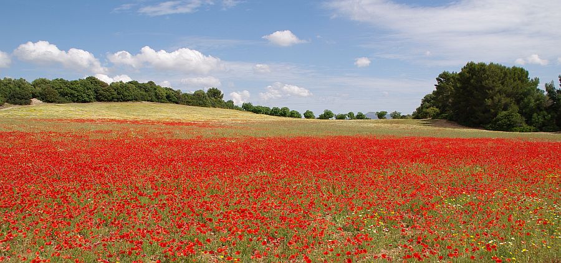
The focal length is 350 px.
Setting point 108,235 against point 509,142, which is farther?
point 509,142

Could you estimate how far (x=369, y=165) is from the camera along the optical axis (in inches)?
643

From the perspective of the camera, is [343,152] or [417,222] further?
[343,152]

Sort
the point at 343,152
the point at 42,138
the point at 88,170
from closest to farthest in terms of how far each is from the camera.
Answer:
the point at 88,170, the point at 343,152, the point at 42,138

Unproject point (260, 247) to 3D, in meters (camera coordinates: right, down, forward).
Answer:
(-0.40, 2.30, 6.98)

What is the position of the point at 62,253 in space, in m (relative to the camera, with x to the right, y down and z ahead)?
(-4.02, 2.26, 6.50)

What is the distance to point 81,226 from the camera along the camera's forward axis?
7.92 meters

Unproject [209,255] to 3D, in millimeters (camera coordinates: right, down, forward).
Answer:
(-1348, 2342, 6672)

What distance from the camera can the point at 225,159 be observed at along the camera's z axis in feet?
57.2

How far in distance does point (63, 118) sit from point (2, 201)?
55.8 meters

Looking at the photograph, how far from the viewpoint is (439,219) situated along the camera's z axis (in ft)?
28.8

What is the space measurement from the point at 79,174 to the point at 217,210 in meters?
7.17

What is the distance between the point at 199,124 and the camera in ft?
184

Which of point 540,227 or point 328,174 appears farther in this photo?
point 328,174

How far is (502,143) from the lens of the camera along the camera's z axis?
29.1 metres

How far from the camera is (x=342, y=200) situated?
10.4 m

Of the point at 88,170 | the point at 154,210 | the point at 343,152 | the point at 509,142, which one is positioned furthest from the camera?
the point at 509,142

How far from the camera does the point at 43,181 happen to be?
12086mm

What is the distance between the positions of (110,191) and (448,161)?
51.4ft

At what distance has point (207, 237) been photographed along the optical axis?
752 centimetres

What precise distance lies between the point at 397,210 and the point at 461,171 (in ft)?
24.9

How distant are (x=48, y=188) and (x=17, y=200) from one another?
1.41 meters

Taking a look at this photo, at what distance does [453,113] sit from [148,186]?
247 feet
